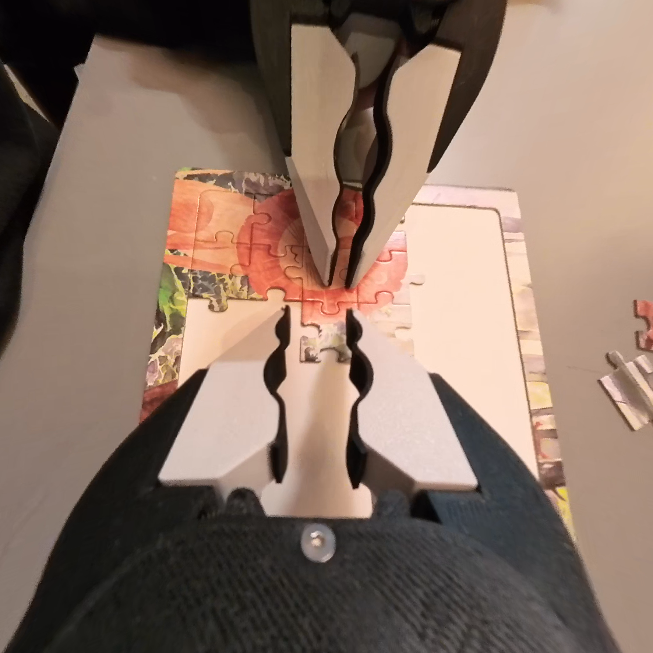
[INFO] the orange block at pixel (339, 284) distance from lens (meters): 0.17
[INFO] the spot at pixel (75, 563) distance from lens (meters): 0.05
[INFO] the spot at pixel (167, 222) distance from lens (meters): 0.17
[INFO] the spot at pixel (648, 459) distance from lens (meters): 0.16
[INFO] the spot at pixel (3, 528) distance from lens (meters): 0.13
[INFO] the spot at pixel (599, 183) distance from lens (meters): 0.21
